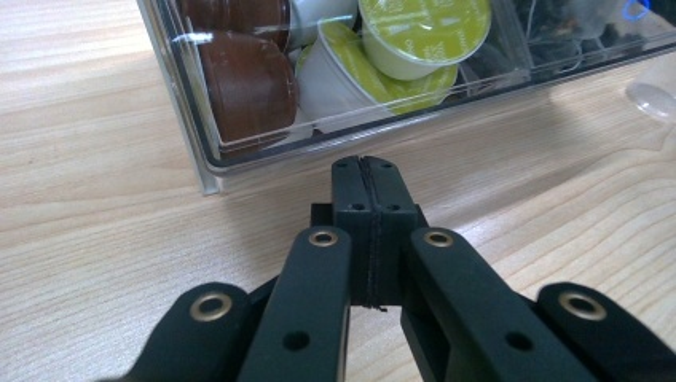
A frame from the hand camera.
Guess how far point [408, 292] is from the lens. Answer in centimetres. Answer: Roughly 8.2 cm
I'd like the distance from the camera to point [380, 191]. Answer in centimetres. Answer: Roughly 9.9 cm
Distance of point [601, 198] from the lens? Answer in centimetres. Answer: Roughly 21.6 cm
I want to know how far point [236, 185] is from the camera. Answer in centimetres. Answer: Roughly 18.5 cm
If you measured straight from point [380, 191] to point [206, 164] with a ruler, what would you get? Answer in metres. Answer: Roughly 0.050 m
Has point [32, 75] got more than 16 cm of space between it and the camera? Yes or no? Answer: Yes
